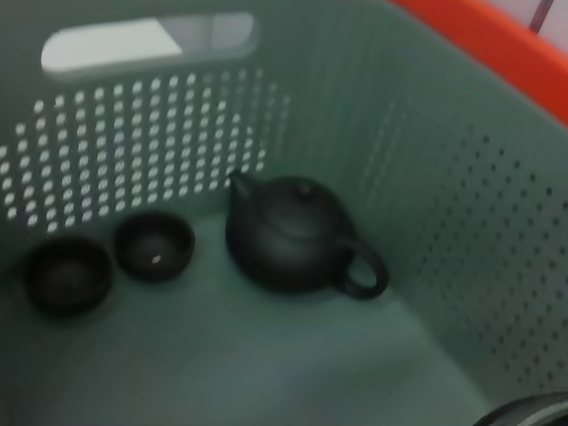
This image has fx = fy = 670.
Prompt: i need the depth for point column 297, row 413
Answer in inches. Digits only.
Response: 13.9

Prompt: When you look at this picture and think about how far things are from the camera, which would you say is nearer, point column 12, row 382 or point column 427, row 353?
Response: point column 12, row 382

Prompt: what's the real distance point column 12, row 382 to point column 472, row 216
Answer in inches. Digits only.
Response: 9.8

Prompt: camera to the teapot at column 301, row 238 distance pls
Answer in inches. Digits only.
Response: 15.2

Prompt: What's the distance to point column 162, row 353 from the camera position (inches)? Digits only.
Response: 14.4

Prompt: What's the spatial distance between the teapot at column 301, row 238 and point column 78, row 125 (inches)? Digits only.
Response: 5.4

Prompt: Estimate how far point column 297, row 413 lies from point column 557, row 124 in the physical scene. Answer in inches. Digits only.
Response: 7.5

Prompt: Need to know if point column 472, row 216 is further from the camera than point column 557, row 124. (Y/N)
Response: Y

